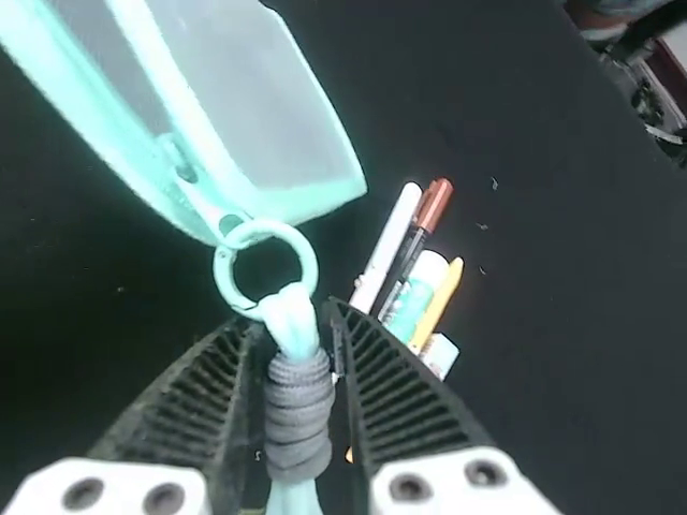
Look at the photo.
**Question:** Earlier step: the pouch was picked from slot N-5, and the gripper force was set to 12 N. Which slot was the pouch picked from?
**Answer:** The pouch was picked from slot N-5.

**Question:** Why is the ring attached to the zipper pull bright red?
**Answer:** The ring isn't red; it is a pale mint or turquoise colour.

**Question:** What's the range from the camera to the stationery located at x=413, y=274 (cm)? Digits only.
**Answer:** 30.6

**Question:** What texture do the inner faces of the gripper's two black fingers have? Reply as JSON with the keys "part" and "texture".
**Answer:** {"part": "gripper fingers", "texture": "ridged"}

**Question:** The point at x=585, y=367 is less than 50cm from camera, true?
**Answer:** Yes

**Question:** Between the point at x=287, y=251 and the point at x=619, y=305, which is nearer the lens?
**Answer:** point at x=287, y=251

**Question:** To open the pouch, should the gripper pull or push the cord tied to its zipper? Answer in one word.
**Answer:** Pull

